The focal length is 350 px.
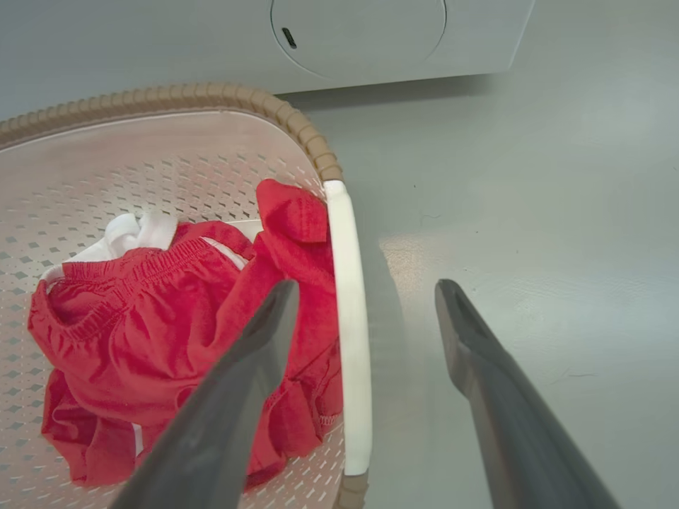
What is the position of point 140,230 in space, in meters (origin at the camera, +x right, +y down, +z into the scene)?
(-0.145, -0.017, 0.277)

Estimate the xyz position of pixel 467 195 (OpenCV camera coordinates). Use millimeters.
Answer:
(102, -47, 275)

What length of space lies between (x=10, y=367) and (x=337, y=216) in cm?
29.3

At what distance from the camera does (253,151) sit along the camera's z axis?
8.05 inches

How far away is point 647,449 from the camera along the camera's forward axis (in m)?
0.208

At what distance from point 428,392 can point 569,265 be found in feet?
0.466

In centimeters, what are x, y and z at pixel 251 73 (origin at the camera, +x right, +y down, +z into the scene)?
(-6.5, -13.6, 28.5)

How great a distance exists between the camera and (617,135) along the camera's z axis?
25.5cm

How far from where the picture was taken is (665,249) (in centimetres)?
23.0

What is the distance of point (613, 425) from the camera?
0.216 m

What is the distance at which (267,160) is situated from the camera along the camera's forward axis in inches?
8.25

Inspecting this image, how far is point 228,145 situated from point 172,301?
105mm

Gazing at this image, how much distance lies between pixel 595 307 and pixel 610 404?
6.9 cm

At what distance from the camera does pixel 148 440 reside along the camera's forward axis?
0.257 metres

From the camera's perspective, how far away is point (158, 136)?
0.204 meters

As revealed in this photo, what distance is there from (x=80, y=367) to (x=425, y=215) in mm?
275

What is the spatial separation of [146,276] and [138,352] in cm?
5.0

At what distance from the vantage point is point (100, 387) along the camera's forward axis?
0.262 m

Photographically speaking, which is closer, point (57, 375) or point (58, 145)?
point (58, 145)

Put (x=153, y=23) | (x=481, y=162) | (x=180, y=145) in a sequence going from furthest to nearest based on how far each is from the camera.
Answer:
(x=481, y=162), (x=153, y=23), (x=180, y=145)

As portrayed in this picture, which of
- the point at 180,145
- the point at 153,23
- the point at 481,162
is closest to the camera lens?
the point at 180,145

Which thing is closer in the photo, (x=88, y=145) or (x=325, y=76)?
(x=88, y=145)

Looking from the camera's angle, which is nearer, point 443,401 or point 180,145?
point 180,145
